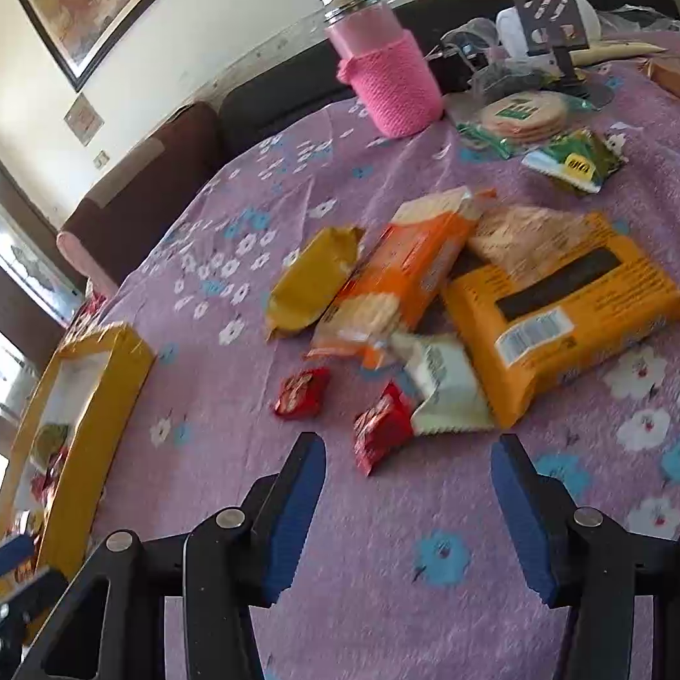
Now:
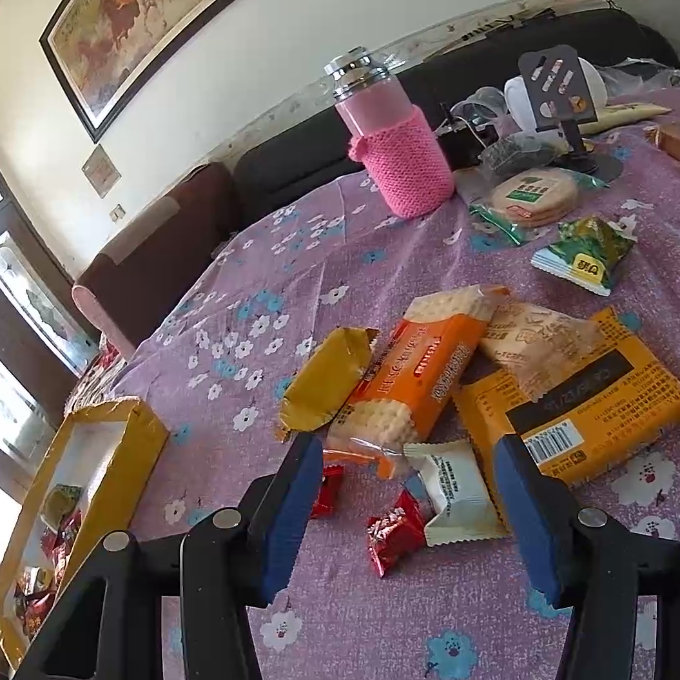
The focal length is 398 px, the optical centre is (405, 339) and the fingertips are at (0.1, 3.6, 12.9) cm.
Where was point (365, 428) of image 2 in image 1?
[351, 322]
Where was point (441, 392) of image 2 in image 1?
[430, 284]
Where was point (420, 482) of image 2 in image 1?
[407, 372]
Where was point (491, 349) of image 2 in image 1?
[479, 244]
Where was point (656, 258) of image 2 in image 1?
[646, 174]
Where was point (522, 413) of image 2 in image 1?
[511, 301]
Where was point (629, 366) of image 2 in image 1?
[619, 261]
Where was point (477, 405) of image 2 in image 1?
[465, 296]
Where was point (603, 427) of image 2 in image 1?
[594, 315]
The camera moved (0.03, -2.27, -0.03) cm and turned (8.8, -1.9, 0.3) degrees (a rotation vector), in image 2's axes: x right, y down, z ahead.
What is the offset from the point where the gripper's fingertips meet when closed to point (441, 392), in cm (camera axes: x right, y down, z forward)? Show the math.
In image 1: (430, 284)
Lens distortion: small
With the camera's turn undone = (430, 284) rotated by (-8.8, 1.9, -0.3) degrees = (443, 345)
Parallax in y = 345 - 392 = -47 px
Pixels from centre = 345 - 339 = 6 px
Depth = (focal length * move down - pixels from centre * move ahead) / parallax = (398 * (-2.27) - 6 * (-0.03)) / (-47) = (-903.46 - (-0.18)) / (-47) = -903.28 / (-47) = 19.2 cm
Right of the camera = (x - centre x) * depth / focal length = (441 - 405) * 19.2 / 398 = 1.7 cm
Down from the camera = (y - centre y) * depth / focal length = (392 - 339) * 19.2 / 398 = 2.6 cm
Offset = (right, down, depth) - fingertips = (1.7, 2.6, 19.2) - (0.1, 3.6, 12.9) = (1.6, -1.0, 6.3) cm
Between the fingers? no
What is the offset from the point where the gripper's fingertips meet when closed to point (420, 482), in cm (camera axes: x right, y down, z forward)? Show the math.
In image 1: (407, 372)
Lens distortion: too large to triangulate
Depth: about 18.2 cm
Right of the camera: about 0.7 cm
Down from the camera: about 6.9 cm
Offset = (right, down, depth) - fingertips = (0.7, 6.9, 18.2) - (0.1, 3.6, 12.9) = (0.6, 3.3, 5.3) cm
Between the fingers? no
